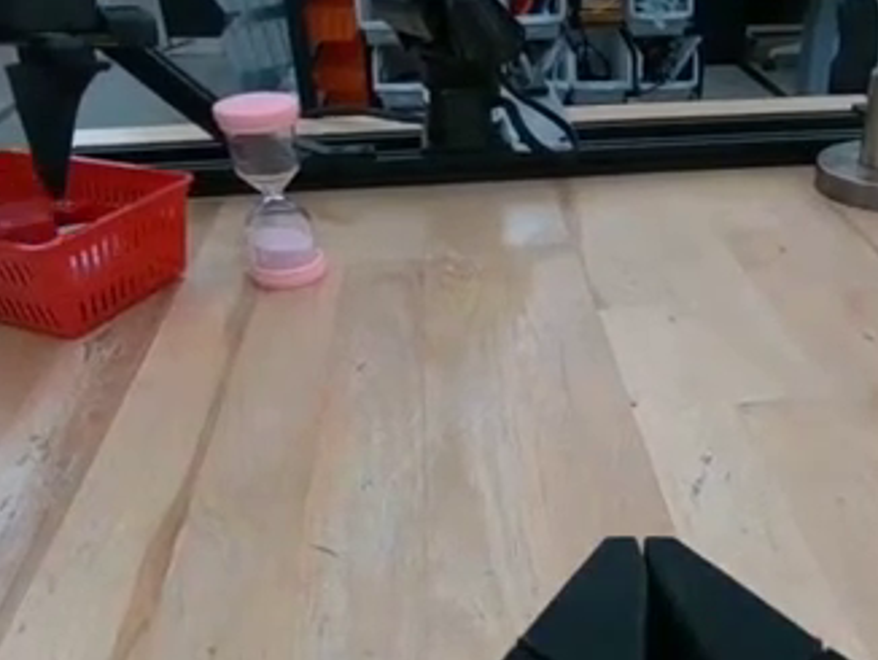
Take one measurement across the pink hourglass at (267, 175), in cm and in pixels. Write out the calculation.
Real size ~ 10.4 cm
Opposite edges: (253, 92), (287, 286)
Apparent size = sqrt((287 - 253)**2 + (286 - 92)**2) = 197 px
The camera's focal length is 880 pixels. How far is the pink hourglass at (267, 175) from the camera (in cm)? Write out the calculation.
Depth = focal length * real size / apparent size = 880 * 10.4 / 197 = 46.5 cm
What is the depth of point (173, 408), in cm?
40.1
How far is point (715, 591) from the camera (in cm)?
8.6
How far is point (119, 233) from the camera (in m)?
0.452
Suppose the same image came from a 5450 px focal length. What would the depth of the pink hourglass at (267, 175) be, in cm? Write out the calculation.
Depth = focal length * real size / apparent size = 5450 * 10.4 / 197 = 287.7 cm
